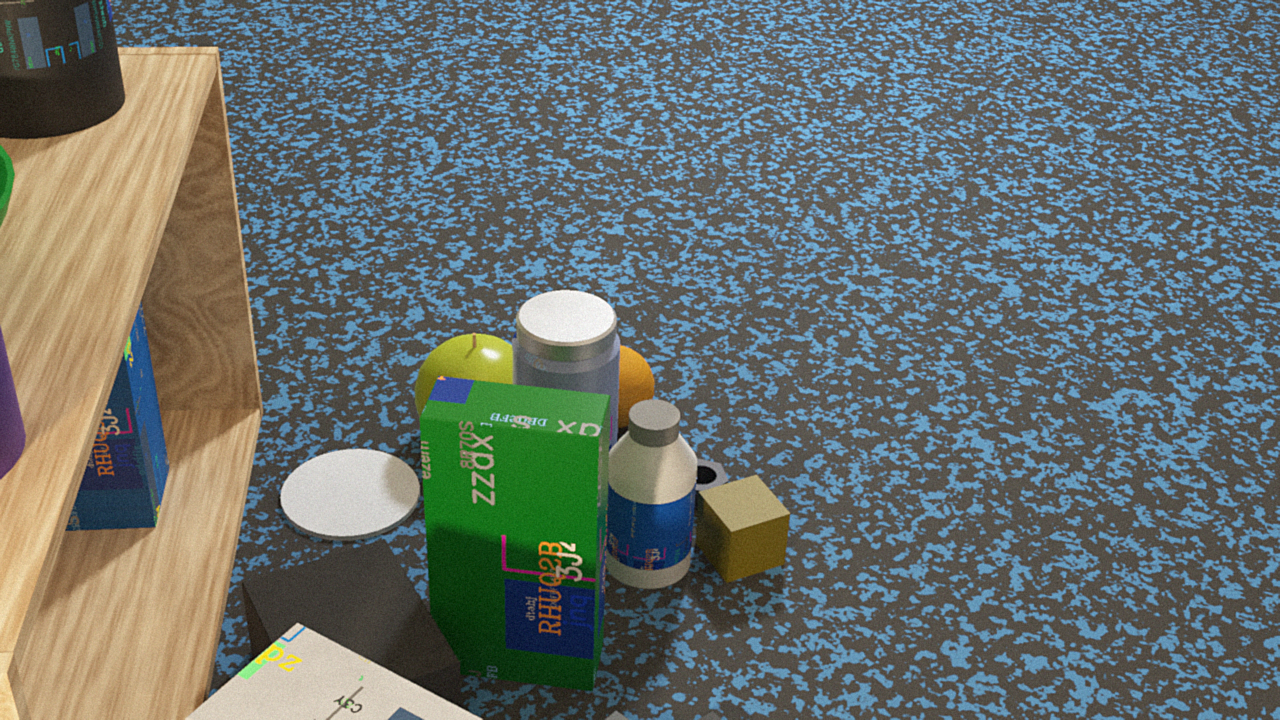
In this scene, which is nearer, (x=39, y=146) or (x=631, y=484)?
(x=39, y=146)

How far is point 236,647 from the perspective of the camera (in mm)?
911

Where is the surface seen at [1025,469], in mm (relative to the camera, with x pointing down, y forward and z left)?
(75, 1076, -264)

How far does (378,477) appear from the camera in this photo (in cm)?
103.8

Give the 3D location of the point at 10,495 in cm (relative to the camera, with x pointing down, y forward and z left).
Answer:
(5.2, 59.7, 23.9)

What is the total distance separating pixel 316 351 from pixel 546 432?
0.420m

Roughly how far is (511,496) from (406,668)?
108mm

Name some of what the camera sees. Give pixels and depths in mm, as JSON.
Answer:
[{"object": "coaster", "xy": [350, 494], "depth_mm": 1022}, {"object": "bottle", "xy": [650, 499], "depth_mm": 924}]

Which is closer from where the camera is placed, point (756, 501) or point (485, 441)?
point (485, 441)

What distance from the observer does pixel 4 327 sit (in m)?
0.691

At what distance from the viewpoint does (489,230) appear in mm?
1320

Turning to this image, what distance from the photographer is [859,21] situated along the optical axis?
1.729 m

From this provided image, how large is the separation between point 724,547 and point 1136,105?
0.841m

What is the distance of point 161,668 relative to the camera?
0.882 m

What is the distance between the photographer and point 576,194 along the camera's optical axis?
1.378m

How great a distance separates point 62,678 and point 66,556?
0.342ft

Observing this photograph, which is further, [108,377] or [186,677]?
[186,677]

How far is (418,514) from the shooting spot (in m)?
1.014
